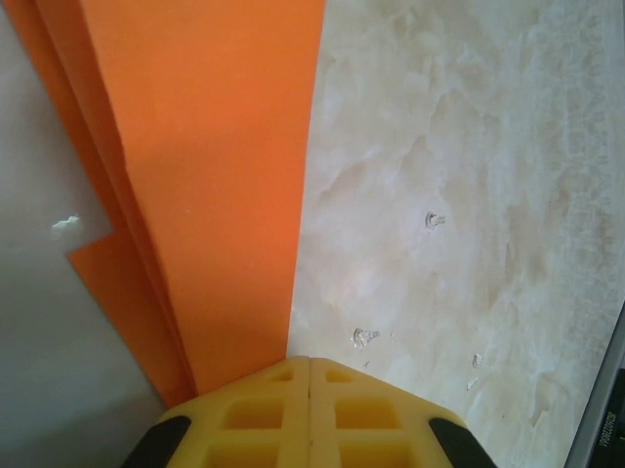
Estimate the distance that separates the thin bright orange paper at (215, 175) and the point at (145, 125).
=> 1.6 cm
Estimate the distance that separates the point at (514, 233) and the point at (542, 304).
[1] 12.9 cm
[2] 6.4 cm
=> 2
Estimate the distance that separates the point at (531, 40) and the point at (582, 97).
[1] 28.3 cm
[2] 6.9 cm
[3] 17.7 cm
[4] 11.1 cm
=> 4
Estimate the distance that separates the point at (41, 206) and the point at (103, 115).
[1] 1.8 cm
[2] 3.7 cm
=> 1
